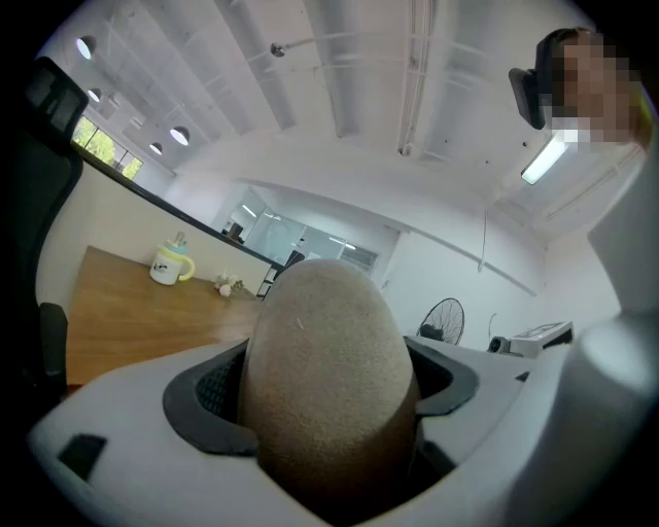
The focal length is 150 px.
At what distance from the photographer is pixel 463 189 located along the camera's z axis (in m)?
1.74

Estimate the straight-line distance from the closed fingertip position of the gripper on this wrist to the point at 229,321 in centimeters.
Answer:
60.6

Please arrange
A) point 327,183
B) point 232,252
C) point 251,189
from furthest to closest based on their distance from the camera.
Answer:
point 251,189 → point 327,183 → point 232,252

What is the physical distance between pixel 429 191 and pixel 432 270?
1.11 metres

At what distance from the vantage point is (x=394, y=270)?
1.74 meters

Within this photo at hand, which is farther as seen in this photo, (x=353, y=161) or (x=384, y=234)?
(x=384, y=234)

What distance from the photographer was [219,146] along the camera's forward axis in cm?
312.3

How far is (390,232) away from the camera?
369.1 cm

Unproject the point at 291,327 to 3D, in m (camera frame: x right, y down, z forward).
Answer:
(-0.018, 0.030, 0.067)

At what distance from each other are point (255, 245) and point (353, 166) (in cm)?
340.2

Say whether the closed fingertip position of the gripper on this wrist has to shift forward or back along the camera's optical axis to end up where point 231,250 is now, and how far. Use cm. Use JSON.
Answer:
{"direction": "forward", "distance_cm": 81.0}

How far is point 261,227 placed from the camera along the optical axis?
163.46 inches

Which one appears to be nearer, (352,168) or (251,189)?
(352,168)

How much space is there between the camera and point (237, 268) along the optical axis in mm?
1010

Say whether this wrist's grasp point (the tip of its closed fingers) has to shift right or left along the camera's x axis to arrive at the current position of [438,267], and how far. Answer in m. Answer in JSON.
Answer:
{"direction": "right", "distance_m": 1.270}

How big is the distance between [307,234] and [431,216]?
306.4 centimetres

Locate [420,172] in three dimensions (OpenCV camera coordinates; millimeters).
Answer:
(1345, -1350, 1928)

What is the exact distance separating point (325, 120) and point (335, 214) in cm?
218.7

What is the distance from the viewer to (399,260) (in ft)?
5.71

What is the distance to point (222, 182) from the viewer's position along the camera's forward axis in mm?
2860

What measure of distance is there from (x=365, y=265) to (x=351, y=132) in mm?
3036

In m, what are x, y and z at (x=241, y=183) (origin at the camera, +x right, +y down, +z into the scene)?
(-1.876, -1.677, 2.813)

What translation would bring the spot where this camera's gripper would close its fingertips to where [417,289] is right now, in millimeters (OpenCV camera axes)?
(980, 253, 1500)

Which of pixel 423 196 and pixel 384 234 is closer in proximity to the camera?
pixel 423 196

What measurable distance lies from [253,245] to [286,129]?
309.6cm

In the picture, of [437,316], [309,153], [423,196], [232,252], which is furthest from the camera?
[309,153]

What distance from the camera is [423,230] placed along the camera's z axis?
1.73 meters
